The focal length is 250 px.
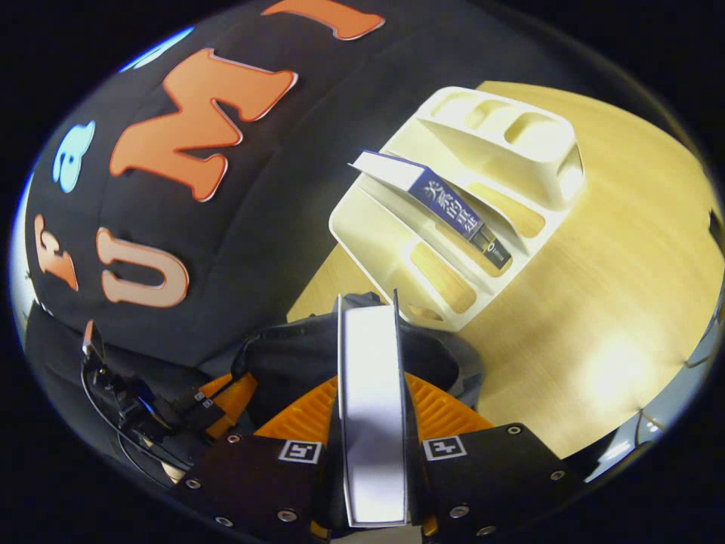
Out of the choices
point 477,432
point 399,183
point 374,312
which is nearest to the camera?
point 477,432

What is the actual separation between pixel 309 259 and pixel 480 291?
50.5 cm

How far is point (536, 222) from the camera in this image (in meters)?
0.302

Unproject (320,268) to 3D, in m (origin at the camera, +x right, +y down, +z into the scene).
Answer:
(-0.132, -0.012, 0.753)

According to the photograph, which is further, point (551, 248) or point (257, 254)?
point (257, 254)

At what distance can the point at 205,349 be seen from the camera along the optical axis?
0.736 meters

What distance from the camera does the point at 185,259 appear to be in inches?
20.08

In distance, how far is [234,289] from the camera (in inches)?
25.64

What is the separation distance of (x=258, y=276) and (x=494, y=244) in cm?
61.7

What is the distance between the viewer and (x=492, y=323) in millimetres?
320

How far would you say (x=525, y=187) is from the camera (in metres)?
0.275

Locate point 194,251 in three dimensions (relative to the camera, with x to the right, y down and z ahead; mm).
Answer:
(-430, -61, 510)

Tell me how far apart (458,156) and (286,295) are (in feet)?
2.187

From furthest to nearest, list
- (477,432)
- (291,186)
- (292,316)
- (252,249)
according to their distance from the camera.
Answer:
1. (292,316)
2. (252,249)
3. (291,186)
4. (477,432)

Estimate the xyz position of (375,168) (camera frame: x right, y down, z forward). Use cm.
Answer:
(1.5, -13.1, 24.7)

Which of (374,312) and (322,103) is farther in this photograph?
(322,103)

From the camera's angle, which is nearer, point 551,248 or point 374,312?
point 374,312

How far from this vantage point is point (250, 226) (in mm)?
543

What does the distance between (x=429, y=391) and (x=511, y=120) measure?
34.9cm

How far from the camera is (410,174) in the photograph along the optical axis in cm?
19.6

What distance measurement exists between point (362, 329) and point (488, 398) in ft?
1.000

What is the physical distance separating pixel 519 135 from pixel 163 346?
1.144 meters

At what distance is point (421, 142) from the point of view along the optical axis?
1.104 feet
